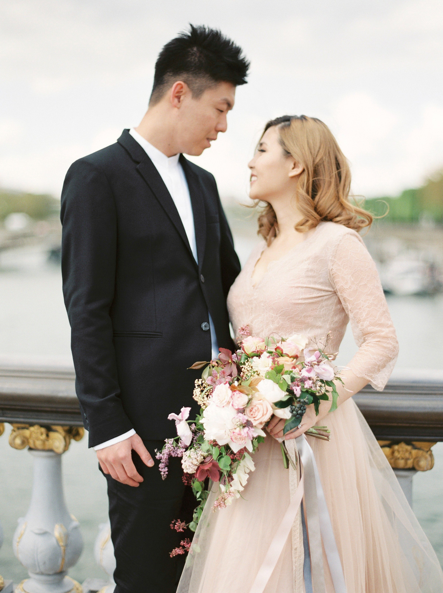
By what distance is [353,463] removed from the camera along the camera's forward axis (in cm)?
153

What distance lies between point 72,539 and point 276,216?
1314 mm

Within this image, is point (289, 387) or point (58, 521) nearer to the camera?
point (289, 387)

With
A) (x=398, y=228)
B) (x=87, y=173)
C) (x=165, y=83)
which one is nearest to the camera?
(x=87, y=173)

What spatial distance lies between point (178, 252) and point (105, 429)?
0.55 meters

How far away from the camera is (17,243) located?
1588 centimetres

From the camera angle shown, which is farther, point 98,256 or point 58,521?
point 58,521

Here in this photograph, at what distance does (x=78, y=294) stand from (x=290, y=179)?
2.65ft

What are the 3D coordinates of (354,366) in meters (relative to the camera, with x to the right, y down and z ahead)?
(0.36, 0.19, 1.43)

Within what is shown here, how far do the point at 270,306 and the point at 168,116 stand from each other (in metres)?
0.71

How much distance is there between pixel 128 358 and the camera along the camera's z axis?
152cm

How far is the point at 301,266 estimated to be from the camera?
160 cm

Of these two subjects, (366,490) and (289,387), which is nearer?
(289,387)

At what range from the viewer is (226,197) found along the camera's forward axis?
10.2ft

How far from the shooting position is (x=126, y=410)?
5.00ft

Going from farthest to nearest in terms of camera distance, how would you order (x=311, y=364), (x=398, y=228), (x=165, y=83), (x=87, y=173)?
(x=398, y=228)
(x=165, y=83)
(x=87, y=173)
(x=311, y=364)

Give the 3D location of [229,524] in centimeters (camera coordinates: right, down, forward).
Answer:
(2, 62, 143)

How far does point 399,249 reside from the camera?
15.6m

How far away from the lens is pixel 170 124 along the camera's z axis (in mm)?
1727

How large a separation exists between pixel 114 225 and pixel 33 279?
2155cm

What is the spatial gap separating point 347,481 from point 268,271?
675 mm

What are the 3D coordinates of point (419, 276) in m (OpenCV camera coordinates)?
(6.04, -0.61, 16.02)

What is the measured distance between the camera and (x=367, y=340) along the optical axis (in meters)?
1.47
